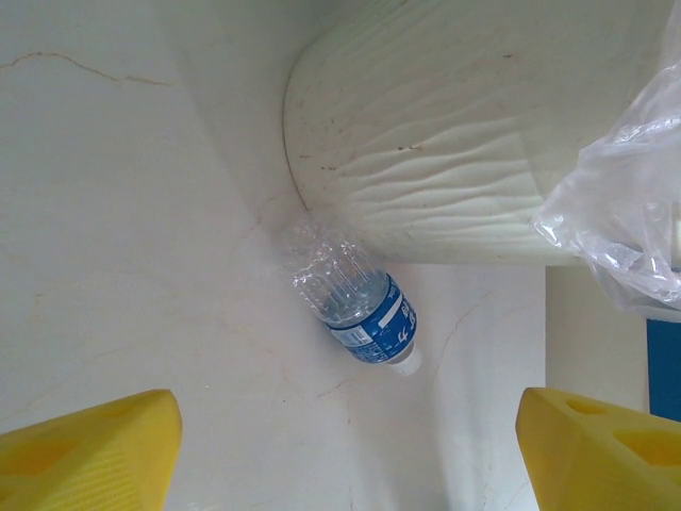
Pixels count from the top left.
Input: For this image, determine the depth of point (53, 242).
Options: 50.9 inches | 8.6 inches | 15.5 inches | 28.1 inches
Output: 8.6 inches
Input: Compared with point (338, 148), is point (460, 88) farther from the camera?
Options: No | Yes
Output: No
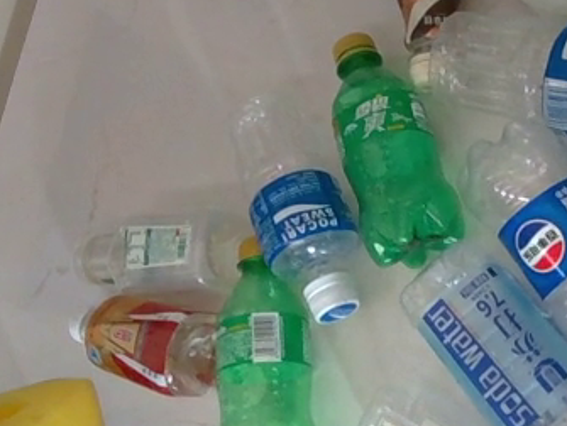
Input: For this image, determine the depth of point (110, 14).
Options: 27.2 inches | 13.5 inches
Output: 27.2 inches
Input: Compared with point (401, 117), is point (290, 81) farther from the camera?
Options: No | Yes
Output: Yes
